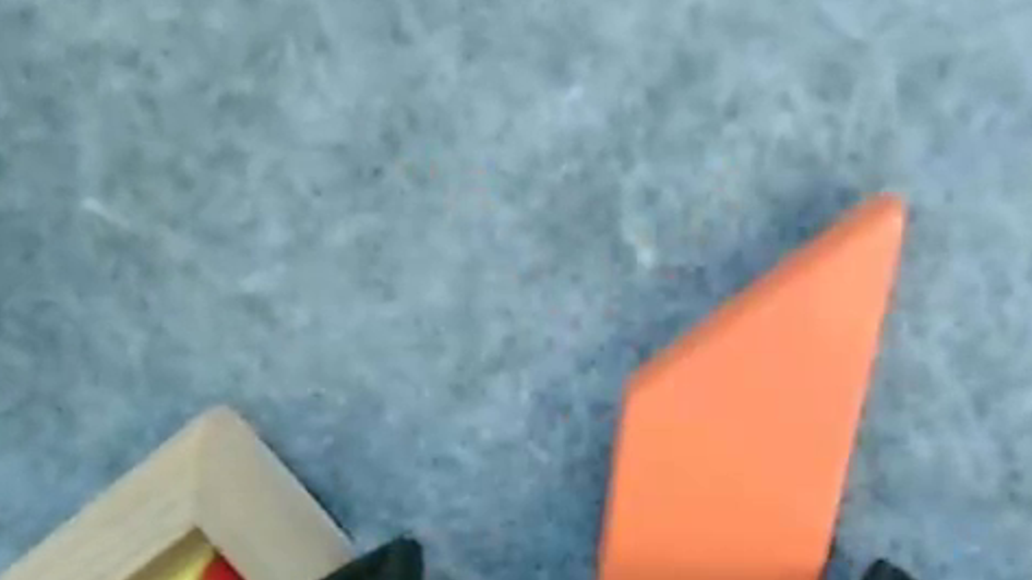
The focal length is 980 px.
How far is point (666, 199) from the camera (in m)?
0.11
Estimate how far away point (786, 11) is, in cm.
10.2
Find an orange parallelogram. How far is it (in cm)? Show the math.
Location: (738, 421)
Edges: (618, 442), (839, 494)
Size in pixels = √((839 − 618)² + (494 − 442)²) = 227 px
Actual size ≈ 2.5 cm
Depth = focal length × actual size ÷ size in pixels = 980 × 2.5 ÷ 227 = 10.8 cm
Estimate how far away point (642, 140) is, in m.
0.11
